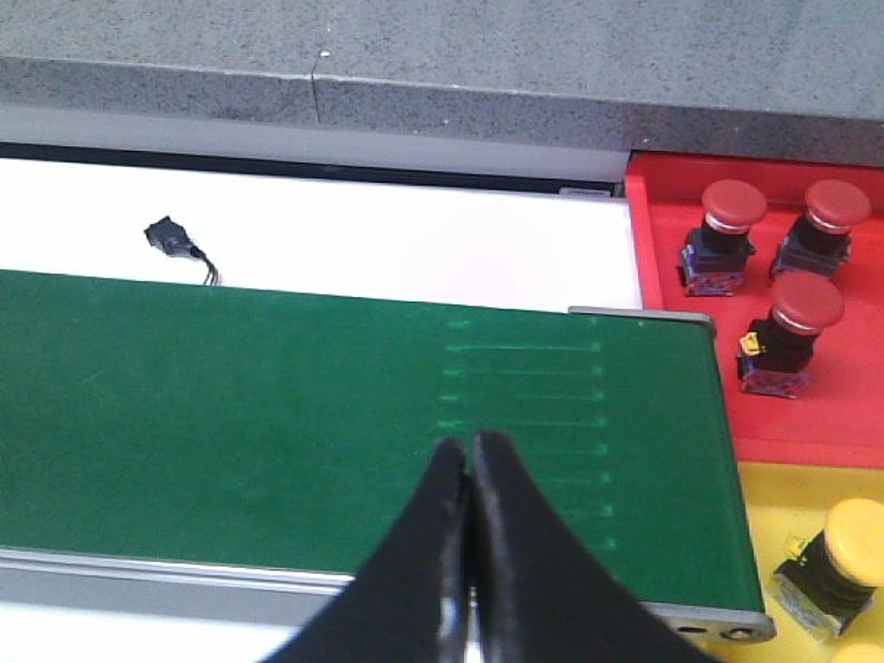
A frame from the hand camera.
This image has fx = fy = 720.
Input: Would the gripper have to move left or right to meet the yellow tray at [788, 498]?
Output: Right
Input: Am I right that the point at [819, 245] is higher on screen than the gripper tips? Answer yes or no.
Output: Yes
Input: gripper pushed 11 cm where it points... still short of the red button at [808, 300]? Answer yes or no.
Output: Yes
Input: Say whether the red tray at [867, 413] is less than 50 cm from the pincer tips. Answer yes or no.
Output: Yes
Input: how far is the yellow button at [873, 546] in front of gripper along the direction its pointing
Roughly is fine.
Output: 15 cm
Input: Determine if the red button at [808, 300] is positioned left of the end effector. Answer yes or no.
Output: No
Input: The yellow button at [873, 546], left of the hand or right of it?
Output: Right
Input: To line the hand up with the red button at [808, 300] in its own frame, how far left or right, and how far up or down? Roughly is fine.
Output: Right: 18 cm and down: 7 cm
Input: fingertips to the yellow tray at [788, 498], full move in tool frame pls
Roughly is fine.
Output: Right: 17 cm, down: 17 cm and forward: 23 cm
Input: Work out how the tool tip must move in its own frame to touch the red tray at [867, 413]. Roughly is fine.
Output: Right: 23 cm, down: 15 cm and forward: 28 cm
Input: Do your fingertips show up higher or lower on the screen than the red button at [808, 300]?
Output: Lower
